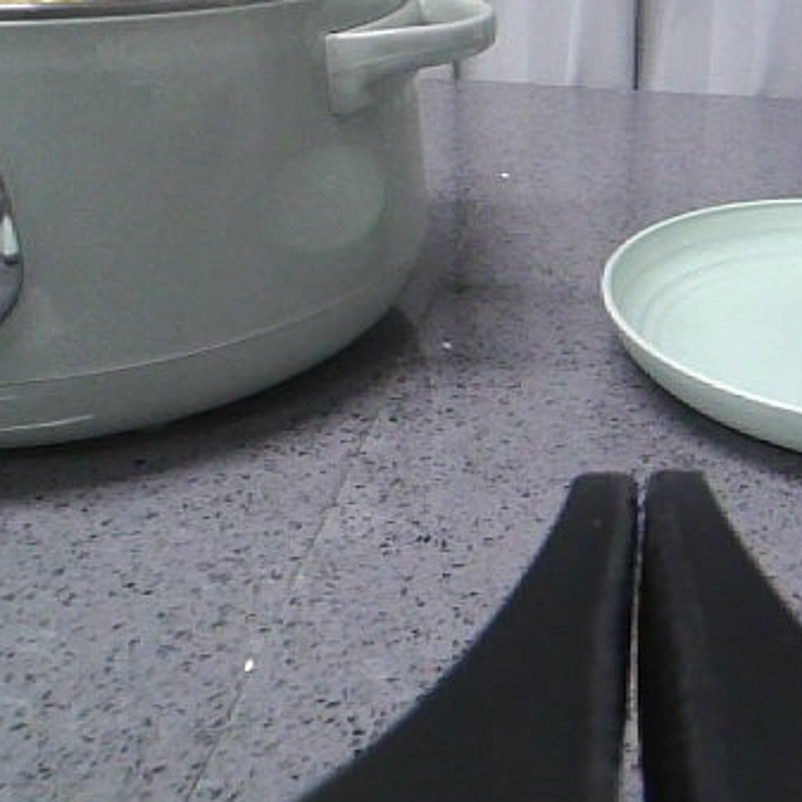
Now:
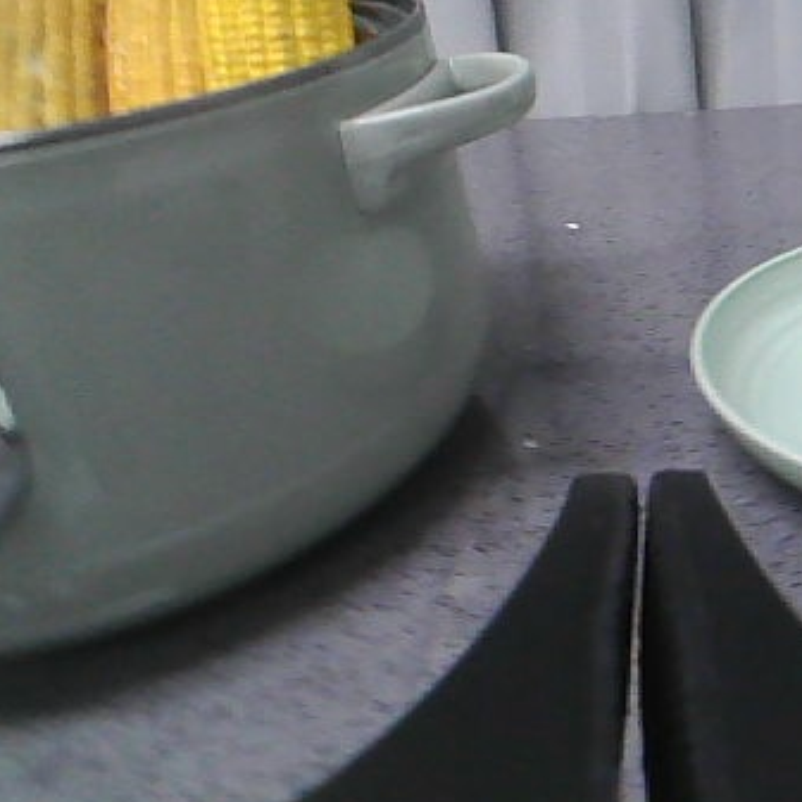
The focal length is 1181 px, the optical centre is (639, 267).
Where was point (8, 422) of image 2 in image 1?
[10, 243]
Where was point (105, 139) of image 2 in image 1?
[115, 18]
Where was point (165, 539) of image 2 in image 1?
[129, 369]
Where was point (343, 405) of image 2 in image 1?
[292, 280]
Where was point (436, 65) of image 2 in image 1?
[408, 1]
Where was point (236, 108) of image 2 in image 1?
[232, 9]
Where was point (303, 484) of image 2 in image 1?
[250, 342]
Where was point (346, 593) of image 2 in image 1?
[274, 445]
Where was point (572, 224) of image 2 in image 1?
[504, 174]
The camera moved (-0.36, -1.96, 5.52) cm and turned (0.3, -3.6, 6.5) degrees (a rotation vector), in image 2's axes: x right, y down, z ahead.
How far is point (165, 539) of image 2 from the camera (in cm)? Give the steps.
Match in image 1: (129, 369)
Lens distortion: small
With the camera's turn undone = (129, 369) rotated by (-0.3, 3.6, -6.5) degrees = (229, 424)
Shift in y = 424 - 539 = -115 px
Pixels from centre = 424 - 267 = 157 px
Depth = (focal length * move down - pixels from centre * move ahead) / shift = (1181 * (-1.96) - 157 * 5.52) / (-115) = (-2314.76 - 866.64) / (-115) = -3181.4 / (-115) = 27.7 cm
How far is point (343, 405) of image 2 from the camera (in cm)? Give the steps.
Match in image 1: (292, 280)
Lens distortion: small
With the camera's turn undone = (292, 280) rotated by (-0.3, 3.6, -6.5) degrees = (375, 320)
Shift in y = 320 - 405 = -85 px
Pixels from centre = 320 - 267 = 53 px
Depth = (focal length * move down - pixels from centre * move ahead) / shift = (1181 * (-1.96) - 53 * 5.52) / (-85) = (-2314.76 - 292.56) / (-85) = -2607.32 / (-85) = 30.7 cm
